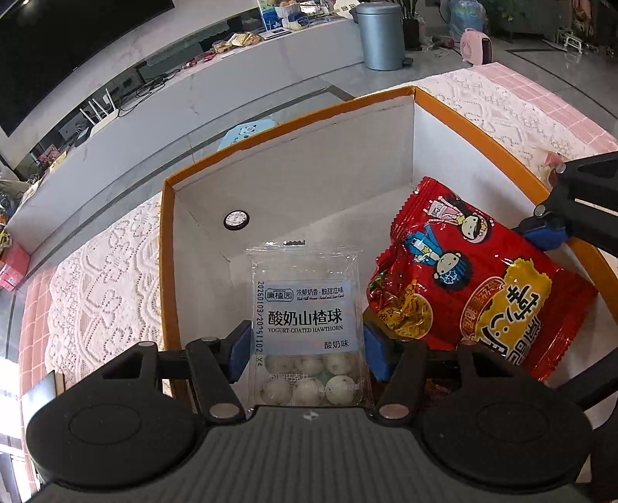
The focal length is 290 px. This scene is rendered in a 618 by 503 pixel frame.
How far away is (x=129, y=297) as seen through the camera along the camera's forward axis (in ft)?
0.96

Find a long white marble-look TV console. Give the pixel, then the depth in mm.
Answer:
(231, 77), 1238 mm

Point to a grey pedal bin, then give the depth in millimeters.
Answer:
[381, 35], 1151 millimeters

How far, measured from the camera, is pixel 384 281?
5.44 inches

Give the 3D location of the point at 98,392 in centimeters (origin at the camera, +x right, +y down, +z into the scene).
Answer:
(-5.6, 3.5, 5.5)

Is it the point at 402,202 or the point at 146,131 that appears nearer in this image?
the point at 402,202

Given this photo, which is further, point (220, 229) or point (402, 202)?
point (402, 202)

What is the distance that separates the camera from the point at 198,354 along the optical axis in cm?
9.1

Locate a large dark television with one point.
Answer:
(58, 50)

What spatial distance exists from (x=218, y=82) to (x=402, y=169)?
4.540 feet

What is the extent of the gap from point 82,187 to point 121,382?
1.77 metres

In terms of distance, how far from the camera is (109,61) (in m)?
1.00

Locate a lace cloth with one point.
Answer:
(101,286)

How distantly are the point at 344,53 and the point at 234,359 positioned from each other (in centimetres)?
174.3

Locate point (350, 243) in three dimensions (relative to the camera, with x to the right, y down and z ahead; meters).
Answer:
(0.036, -0.014, 0.261)

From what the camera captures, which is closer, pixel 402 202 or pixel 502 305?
pixel 502 305

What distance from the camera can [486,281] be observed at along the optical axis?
11.7cm

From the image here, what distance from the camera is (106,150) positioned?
1179mm

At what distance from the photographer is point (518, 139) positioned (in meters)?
0.30

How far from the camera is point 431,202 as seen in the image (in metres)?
0.14

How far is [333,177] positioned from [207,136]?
4.271ft
